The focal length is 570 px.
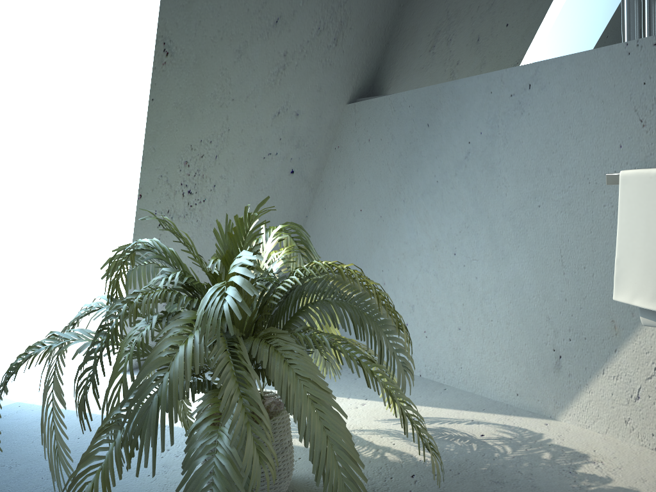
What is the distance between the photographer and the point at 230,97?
2228mm

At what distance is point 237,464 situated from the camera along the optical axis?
3.73ft

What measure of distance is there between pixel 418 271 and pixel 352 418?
0.67m

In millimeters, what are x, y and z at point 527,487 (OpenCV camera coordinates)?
(568, 688, 1617)

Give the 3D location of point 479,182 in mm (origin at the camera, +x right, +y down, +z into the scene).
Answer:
(560, -233, 2098)

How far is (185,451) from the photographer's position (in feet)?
3.87

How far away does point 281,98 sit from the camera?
7.79 ft

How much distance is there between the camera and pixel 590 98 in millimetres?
1725

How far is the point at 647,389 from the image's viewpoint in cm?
173

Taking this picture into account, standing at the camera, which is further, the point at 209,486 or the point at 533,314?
the point at 533,314

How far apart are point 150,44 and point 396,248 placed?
128 centimetres

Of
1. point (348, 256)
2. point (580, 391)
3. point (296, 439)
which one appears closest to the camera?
point (580, 391)

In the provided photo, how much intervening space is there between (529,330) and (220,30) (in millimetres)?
1533

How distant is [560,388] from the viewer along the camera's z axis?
6.45ft

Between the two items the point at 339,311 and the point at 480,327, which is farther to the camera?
the point at 480,327

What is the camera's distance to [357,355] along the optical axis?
2.85 m

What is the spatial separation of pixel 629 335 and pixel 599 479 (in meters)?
0.44

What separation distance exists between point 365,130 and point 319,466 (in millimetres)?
1630

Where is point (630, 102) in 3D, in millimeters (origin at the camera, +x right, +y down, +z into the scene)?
(871, -415, 1638)

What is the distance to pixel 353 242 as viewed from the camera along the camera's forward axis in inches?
108

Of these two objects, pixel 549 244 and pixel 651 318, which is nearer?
pixel 651 318

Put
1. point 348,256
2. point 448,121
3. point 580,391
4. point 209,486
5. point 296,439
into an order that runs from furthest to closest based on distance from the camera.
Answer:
1. point 348,256
2. point 448,121
3. point 296,439
4. point 580,391
5. point 209,486

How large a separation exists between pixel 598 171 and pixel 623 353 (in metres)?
0.57
